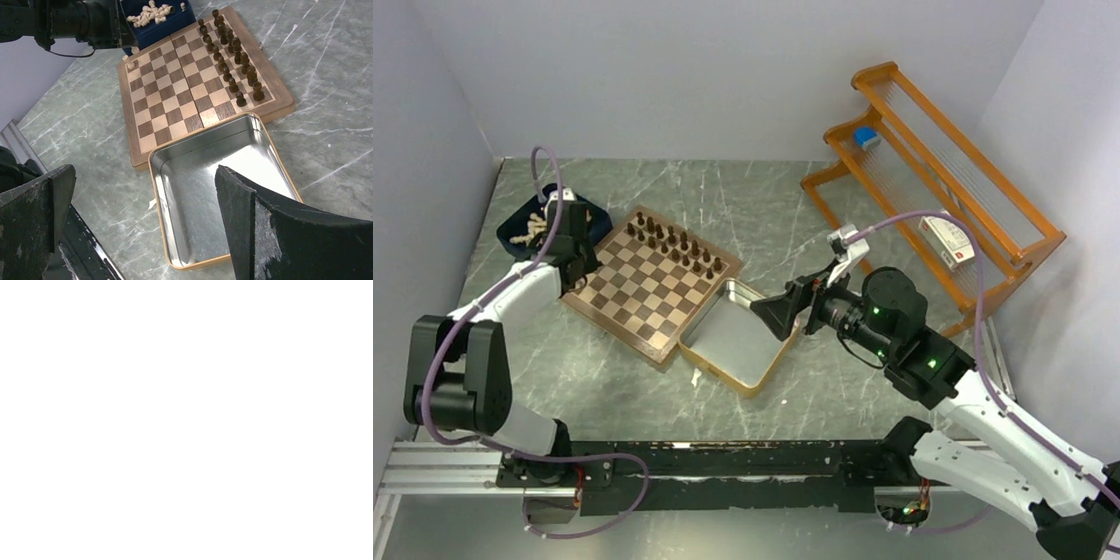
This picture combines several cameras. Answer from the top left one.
The tin located at [206, 187]: nearer than 45 centimetres to the end effector's fingertips?
yes
